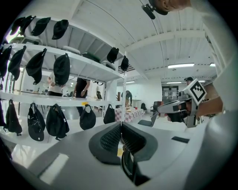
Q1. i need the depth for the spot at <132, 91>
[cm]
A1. Its depth is about 489.0 centimetres.

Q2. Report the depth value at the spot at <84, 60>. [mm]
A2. Looks like 446 millimetres.

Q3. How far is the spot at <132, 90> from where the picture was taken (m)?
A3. Approximately 4.896 metres.

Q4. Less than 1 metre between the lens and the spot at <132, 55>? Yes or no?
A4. no

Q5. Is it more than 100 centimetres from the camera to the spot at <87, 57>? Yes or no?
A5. no

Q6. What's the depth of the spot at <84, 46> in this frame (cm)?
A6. 67.5 centimetres or so.

